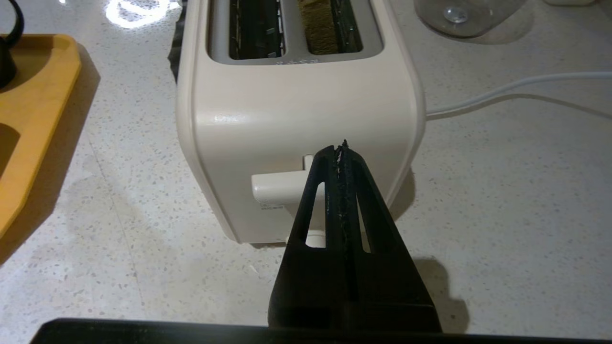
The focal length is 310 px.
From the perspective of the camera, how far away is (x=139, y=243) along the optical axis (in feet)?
0.919

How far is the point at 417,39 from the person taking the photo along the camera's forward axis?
423 mm

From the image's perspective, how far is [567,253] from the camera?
283 mm

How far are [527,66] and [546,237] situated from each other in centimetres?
24.0

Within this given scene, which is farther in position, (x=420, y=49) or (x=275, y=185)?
(x=420, y=49)

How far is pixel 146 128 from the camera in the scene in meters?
0.343

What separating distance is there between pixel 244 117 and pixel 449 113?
0.990 feet

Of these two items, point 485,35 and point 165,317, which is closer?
point 165,317

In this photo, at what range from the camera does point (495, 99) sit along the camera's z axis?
1.228 ft

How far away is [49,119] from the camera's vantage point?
1.009 feet

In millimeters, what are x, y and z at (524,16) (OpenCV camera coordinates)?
(328, -231, 447)

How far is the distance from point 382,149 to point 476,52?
0.357 metres

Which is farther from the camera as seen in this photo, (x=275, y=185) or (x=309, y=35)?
(x=309, y=35)

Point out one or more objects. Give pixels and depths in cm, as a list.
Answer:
- toaster (296,110): 14.3 cm
- cream lever (278,186): 14.4 cm

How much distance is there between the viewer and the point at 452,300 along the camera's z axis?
26.3cm

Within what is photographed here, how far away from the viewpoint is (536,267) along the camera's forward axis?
0.277 metres

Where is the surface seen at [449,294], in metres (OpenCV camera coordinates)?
(0.127, 0.108, 0.265)

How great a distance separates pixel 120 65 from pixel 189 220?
24.2 cm
